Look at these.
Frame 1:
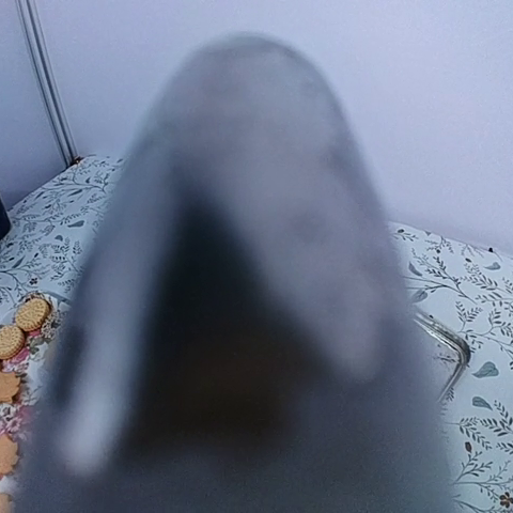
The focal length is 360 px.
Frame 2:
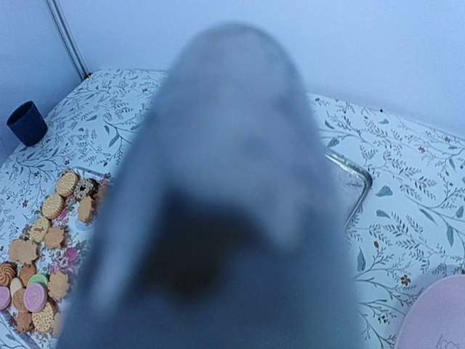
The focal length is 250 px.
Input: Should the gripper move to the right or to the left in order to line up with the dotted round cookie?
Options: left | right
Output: left
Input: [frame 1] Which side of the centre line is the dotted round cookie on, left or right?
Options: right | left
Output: left
